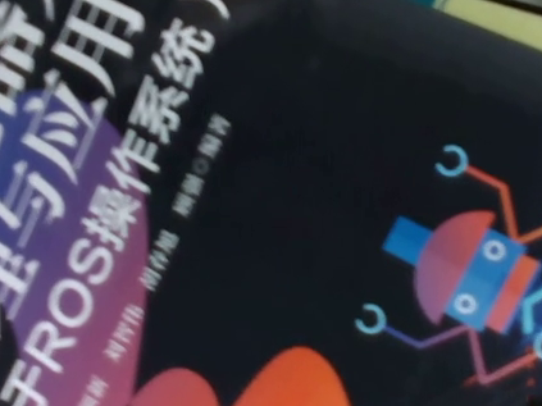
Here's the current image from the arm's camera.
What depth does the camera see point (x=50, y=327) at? 21.0 centimetres
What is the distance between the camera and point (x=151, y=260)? 19.9 centimetres
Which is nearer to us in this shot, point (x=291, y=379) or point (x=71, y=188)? Point (x=291, y=379)
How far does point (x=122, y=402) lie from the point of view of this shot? 19.8 centimetres
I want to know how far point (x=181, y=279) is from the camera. 19.5 centimetres
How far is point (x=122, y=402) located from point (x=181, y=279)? 3.6 centimetres
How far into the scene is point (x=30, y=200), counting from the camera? 21.6 centimetres
